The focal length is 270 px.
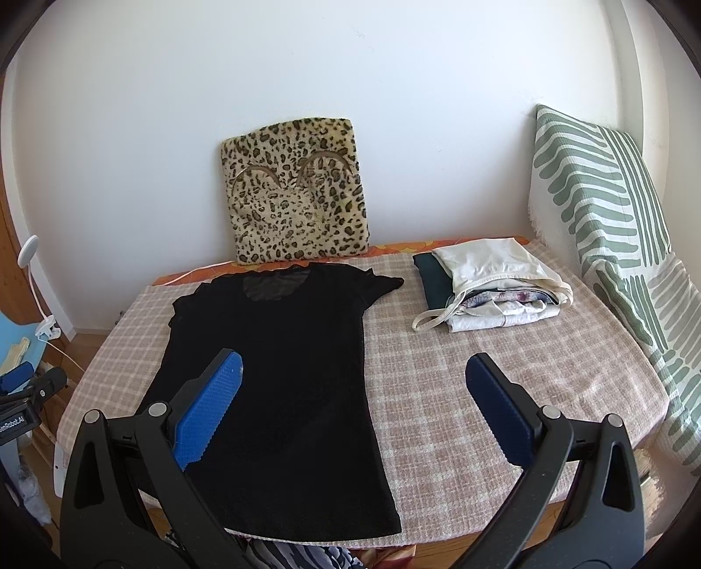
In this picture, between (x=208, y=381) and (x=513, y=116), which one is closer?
(x=208, y=381)

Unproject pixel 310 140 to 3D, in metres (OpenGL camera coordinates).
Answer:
(-0.099, 0.325, -0.583)

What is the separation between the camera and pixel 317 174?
61.6cm

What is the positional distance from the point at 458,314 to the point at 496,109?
0.601 m

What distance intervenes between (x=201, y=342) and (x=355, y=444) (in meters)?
0.334

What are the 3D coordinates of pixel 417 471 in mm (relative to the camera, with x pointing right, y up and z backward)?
(71, -212, -238)

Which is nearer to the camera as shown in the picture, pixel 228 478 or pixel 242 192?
pixel 228 478

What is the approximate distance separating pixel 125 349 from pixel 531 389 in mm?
780

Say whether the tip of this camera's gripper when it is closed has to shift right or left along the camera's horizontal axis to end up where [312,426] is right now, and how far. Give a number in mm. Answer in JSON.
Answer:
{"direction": "left", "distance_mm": 50}

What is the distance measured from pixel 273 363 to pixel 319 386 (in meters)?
0.091

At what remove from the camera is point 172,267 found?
0.790 m

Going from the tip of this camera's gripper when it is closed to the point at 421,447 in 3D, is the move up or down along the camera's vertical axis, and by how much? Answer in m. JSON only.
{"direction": "down", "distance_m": 0.159}

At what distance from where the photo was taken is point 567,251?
56.0cm

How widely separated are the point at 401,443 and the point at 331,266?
421 millimetres

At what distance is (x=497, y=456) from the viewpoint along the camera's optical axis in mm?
231

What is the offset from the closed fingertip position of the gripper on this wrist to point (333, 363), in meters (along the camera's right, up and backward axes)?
(-0.028, -0.086, -0.252)

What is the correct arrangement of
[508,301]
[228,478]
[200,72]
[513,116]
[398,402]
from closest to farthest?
[228,478], [398,402], [508,301], [200,72], [513,116]

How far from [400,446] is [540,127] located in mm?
847

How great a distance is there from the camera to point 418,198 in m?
0.708

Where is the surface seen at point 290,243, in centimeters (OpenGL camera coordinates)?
(-15.5, 8.7, -67.2)

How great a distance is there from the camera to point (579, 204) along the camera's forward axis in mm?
497

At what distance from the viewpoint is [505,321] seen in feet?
1.290

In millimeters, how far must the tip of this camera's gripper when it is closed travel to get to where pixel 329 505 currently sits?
219

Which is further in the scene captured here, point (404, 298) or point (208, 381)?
point (404, 298)

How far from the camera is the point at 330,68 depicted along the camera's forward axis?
532mm

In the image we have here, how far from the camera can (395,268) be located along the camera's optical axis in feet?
1.948

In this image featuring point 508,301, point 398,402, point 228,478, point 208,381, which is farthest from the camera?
point 508,301
